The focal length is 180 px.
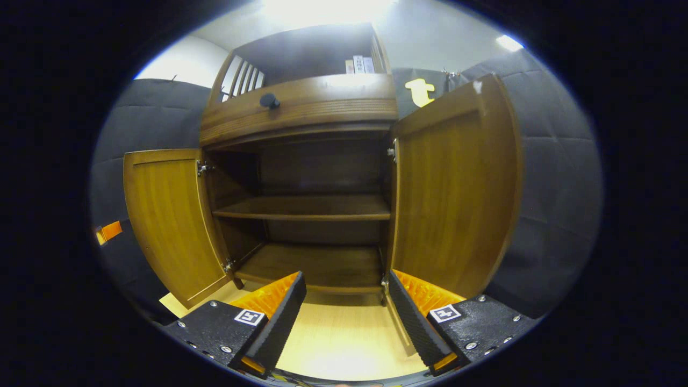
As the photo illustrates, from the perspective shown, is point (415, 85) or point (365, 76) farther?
point (415, 85)

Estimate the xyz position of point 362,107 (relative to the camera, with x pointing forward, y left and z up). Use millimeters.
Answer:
(318, -37, 220)

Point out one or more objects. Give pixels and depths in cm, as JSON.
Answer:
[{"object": "bare inner shelves", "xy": [306, 207], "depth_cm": 44.7}, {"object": "dark knob", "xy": [269, 100], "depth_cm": 30.0}]

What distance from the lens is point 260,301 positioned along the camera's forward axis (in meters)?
0.09

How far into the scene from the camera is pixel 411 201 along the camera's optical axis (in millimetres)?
281

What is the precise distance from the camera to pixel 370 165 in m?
0.63

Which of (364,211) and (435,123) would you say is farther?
(364,211)

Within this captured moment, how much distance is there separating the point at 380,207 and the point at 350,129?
220 mm

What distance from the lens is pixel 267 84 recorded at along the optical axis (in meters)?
0.54

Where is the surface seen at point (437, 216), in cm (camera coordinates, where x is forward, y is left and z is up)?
(19.4, -11.8, -2.7)

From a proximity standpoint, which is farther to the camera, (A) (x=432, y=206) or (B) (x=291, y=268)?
(B) (x=291, y=268)

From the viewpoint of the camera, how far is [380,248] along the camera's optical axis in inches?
26.02

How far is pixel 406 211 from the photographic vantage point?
0.31 metres

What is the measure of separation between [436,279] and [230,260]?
612 mm

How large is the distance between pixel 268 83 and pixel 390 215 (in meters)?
0.79

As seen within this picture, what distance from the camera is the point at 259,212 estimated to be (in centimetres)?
40.9

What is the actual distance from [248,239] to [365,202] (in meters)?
0.50

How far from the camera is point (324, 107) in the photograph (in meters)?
0.33
